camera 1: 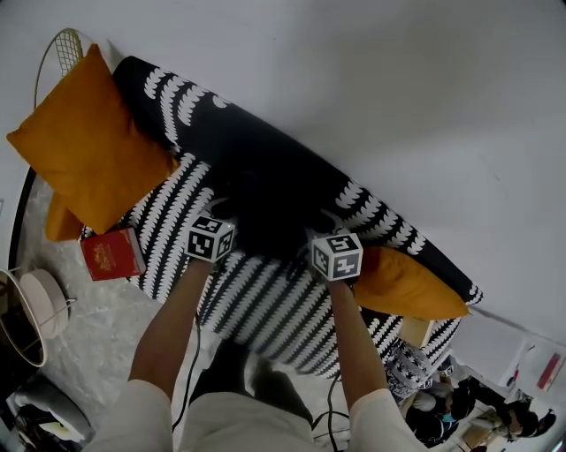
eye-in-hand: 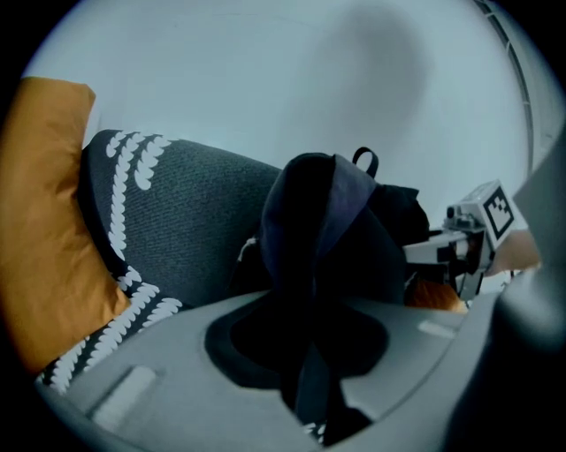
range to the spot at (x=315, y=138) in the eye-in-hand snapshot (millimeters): 523
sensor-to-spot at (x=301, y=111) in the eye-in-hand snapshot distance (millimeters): 483
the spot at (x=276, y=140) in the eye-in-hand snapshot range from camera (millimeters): 520
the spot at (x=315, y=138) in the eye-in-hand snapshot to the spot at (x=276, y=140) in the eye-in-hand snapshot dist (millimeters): 172
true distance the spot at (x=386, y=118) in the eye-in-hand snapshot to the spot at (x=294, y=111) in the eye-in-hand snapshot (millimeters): 483
